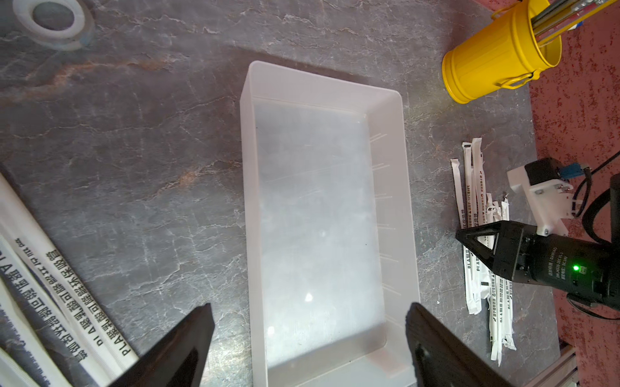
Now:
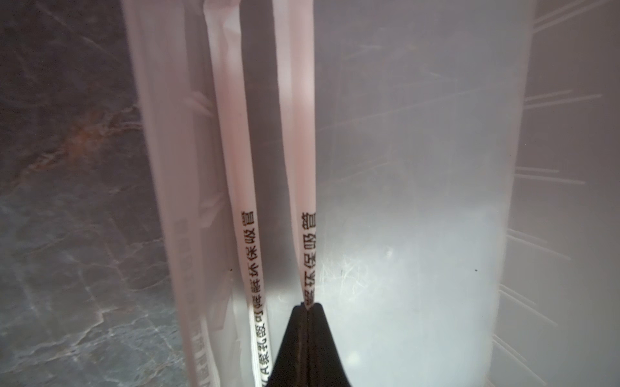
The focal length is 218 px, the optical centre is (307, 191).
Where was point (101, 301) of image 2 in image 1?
[180, 257]
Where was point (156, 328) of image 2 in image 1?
[206, 274]
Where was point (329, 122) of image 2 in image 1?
[292, 173]
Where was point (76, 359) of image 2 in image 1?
[160, 293]
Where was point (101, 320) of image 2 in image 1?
[178, 269]
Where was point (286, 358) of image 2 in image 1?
on the gripper
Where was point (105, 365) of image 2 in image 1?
[175, 297]
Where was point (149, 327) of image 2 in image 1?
[202, 274]
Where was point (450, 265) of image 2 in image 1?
[352, 242]
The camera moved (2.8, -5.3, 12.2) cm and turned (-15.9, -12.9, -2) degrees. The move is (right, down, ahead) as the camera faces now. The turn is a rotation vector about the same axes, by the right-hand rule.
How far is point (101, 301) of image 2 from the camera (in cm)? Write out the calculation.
Same point in image 1: (180, 257)
Lens distortion: small, but non-square pixels can throw off triangulation
Estimated depth ≈ 9.9 cm
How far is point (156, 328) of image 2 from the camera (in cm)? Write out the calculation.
Same point in image 1: (206, 274)
Lens distortion: small, but non-square pixels can throw off triangulation
Estimated depth ≈ 10.6 cm
